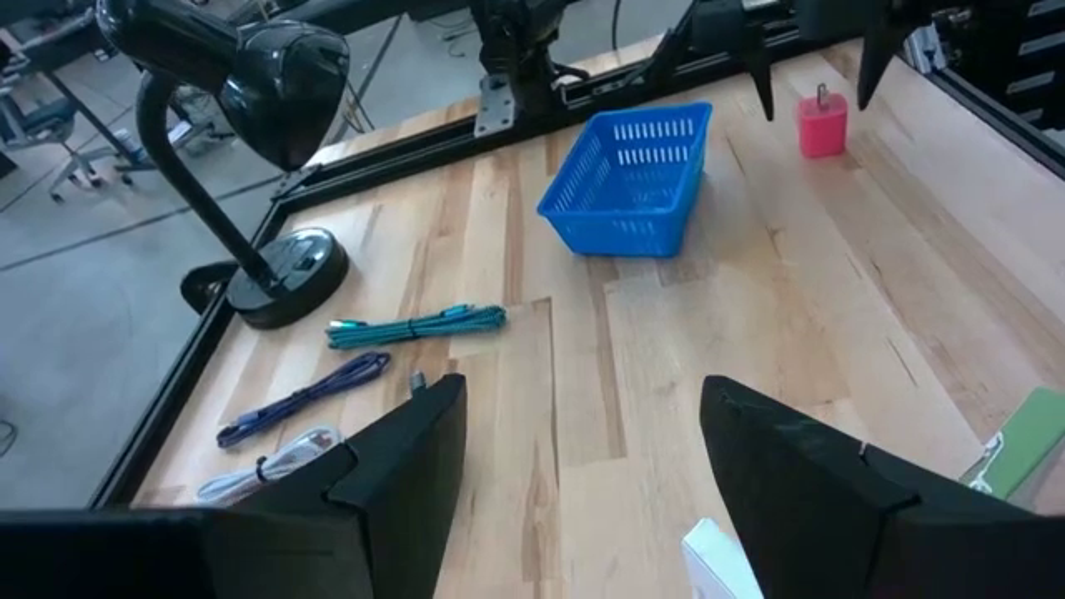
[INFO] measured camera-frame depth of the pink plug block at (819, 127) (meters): 0.43
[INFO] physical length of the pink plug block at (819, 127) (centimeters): 6
